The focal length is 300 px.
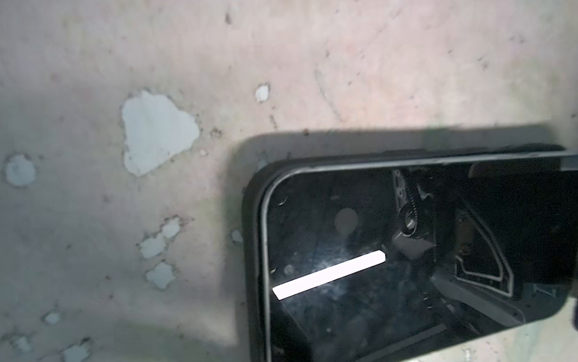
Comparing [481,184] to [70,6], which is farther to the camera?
[481,184]

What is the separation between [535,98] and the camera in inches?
5.26

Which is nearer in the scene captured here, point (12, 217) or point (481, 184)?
point (12, 217)

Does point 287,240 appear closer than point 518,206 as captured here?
Yes

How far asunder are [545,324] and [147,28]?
23.1 cm

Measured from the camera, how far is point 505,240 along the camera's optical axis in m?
0.117

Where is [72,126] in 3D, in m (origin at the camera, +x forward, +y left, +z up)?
(0.073, 0.052, 0.012)

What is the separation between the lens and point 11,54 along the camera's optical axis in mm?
68

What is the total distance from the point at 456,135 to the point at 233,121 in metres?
0.087

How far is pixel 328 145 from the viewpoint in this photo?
0.099 meters

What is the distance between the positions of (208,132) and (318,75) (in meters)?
0.037

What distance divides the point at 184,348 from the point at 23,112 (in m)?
0.071

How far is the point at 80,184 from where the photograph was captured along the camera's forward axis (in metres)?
0.074

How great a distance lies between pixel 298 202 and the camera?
0.284 ft

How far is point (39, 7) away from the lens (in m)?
0.069

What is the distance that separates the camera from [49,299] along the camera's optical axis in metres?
0.074

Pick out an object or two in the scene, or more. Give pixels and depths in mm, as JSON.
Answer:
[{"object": "black case", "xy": [252, 275], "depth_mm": 86}]

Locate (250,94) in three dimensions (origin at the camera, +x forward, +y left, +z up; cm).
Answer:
(8.8, 1.1, 2.2)
